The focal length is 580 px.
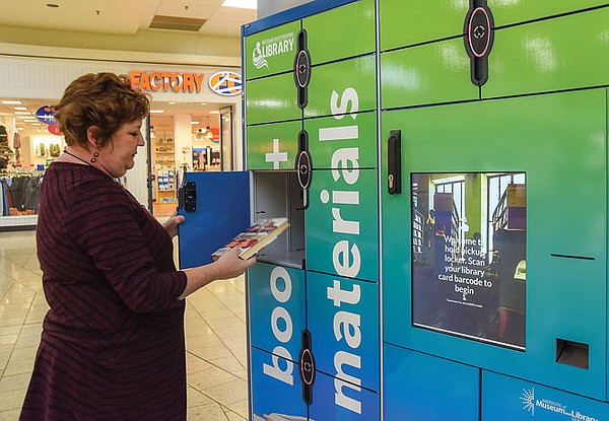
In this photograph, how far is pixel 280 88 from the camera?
2516 millimetres

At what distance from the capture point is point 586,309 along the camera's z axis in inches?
61.2

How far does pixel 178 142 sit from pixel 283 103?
559 inches

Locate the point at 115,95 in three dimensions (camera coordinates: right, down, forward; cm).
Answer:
(-54, -33, 163)

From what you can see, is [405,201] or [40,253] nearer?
[40,253]

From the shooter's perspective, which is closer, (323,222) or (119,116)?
(119,116)

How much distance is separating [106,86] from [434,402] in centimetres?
146

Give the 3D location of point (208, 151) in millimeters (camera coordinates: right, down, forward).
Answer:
(-3311, -2032, 19875)

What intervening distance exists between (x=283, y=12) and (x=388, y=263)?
46.3 inches

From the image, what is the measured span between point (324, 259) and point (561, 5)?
128 centimetres

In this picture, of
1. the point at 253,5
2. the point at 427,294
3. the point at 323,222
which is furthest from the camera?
the point at 253,5

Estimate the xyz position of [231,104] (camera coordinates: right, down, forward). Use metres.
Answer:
(-1.58, -2.30, 12.56)

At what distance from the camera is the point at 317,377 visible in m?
2.49

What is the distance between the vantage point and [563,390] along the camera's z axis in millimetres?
1612

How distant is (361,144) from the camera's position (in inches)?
85.3

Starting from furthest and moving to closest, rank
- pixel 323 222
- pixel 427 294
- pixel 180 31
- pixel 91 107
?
pixel 180 31
pixel 323 222
pixel 427 294
pixel 91 107

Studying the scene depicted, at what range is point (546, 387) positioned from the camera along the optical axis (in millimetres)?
1653

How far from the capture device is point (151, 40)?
461 inches

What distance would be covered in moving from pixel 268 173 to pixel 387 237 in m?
0.90

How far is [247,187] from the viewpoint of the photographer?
2721 millimetres

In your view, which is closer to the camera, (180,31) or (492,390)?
(492,390)

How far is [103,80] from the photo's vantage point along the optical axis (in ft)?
5.38

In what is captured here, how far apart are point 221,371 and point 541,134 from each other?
304 cm
